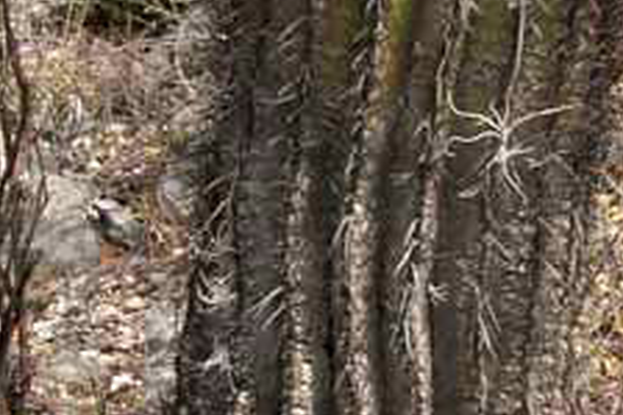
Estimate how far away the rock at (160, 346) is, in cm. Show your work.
Edges: (165, 300), (156, 405)
Real size ≈ 20.1 cm
Size in the image = √((165 − 156)² + (405 − 300)²) = 105 px
Focal length ≈ 1760 px
Depth = focal length × real size / size in the image = 1760 × 20.1 / 105 = 336.9 cm
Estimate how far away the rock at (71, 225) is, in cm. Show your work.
Edges: (67, 174), (67, 274)
Real size ≈ 21.3 cm
Size in the image = 274 − 174 = 100 px
Depth = focal length × real size / size in the image = 1760 × 21.3 / 100 = 374.9 cm
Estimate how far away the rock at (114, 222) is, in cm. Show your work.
Edges: (90, 208), (145, 242)
Real size ≈ 14.0 cm
Size in the image = √((145 − 90)² + (242 − 208)²) = 65 px
Depth = focal length × real size / size in the image = 1760 × 14.0 / 65 = 379.1 cm
